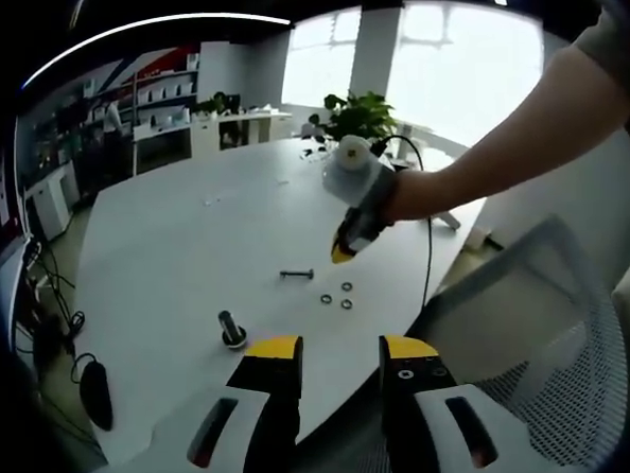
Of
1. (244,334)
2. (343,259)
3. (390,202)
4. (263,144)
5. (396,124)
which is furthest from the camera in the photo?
(263,144)

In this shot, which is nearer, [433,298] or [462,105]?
[433,298]

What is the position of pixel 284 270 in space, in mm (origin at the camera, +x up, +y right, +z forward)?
(-62, -55, 401)

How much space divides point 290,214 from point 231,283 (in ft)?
0.841

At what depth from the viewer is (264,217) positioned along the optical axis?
546mm

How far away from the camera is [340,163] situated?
0.219 m

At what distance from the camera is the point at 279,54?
3.960 meters

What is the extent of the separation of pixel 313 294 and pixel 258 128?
4086 mm

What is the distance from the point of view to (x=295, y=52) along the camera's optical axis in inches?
142.98

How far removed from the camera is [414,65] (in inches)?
80.31

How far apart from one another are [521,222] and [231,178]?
274.9 cm

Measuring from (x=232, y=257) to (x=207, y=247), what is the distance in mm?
70

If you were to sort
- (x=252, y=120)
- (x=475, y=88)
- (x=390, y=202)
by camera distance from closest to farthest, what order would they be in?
(x=390, y=202) < (x=475, y=88) < (x=252, y=120)

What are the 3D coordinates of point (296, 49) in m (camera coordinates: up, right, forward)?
(3.989, -0.520, 3.574)

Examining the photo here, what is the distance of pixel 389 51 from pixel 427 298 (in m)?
3.119

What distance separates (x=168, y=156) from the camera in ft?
12.249

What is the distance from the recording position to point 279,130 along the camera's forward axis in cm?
351.7

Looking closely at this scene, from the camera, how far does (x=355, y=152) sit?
0.710 ft

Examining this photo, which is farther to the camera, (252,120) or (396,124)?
(252,120)

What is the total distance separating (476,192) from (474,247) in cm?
240.4

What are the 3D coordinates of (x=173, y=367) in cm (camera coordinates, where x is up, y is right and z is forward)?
(-17.6, -20.0, 22.4)

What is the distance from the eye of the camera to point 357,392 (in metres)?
0.229

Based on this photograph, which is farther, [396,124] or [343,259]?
[396,124]
